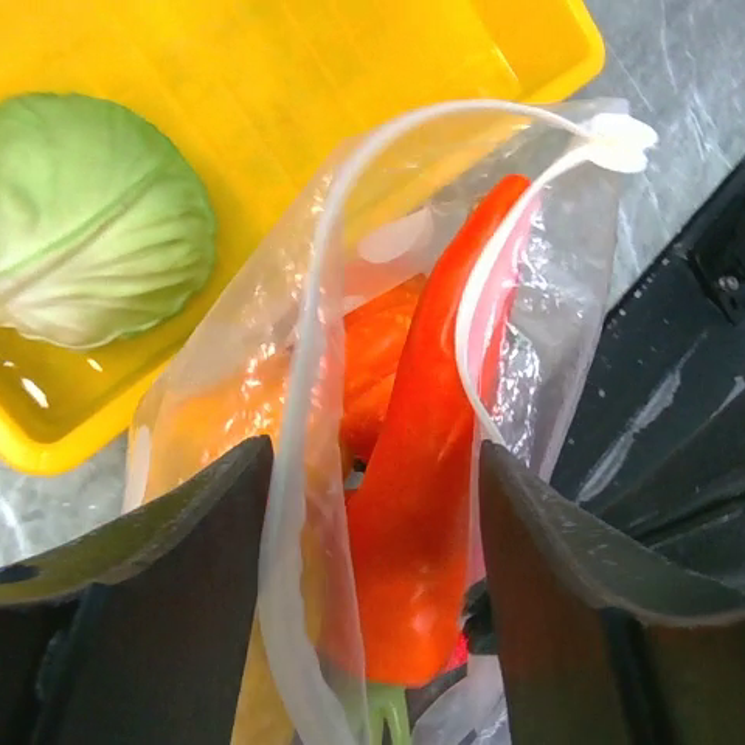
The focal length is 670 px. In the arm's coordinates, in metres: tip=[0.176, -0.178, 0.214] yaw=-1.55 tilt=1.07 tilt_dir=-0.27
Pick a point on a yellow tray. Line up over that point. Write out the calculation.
Yellow tray: at (263, 78)
Where the gripper would land: (198, 450)
Error right in the picture ≈ 0.023 m
Error up in the picture ≈ 0.196 m
Picture right, in the arm's axes = (cos(yaw), sin(yaw)) = (cos(-1.55), sin(-1.55)) = (0.021, -1.000)
Picture up, in the arm's axes = (-sin(yaw), cos(yaw)) = (1.000, 0.021)
Move = error right × picture right + error up × picture up = 0.023 × (0.021, -1.000) + 0.196 × (1.000, 0.021) = (0.196, -0.019) m
New position = tip + move = (0.176, -0.178) + (0.196, -0.019) = (0.372, -0.197) m
Length of the move = √(0.196² + (-0.019)²) = 0.197 m
Lined up already (within 0.02 m)? 0.197 ≥ 0.02, so no
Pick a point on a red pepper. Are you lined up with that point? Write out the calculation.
Red pepper: at (408, 505)
Where the gripper would land: (198, 450)
Error right in the picture ≈ 0.013 m
Error up in the picture ≈ -0.011 m
Picture right, in the arm's axes = (cos(yaw), sin(yaw)) = (cos(-1.55), sin(-1.55)) = (0.021, -1.000)
Picture up, in the arm's axes = (-sin(yaw), cos(yaw)) = (1.000, 0.021)
Move = error right × picture right + error up × picture up = 0.013 × (0.021, -1.000) + (-0.011) × (1.000, 0.021) = (-0.011, -0.013) m
New position = tip + move = (0.176, -0.178) + (-0.011, -0.013) = (0.165, -0.191) m
Length of the move = √((-0.011)² + (-0.013)²) = 0.017 m
Lined up (within 0.02 m)? 0.017 < 0.02, so yes
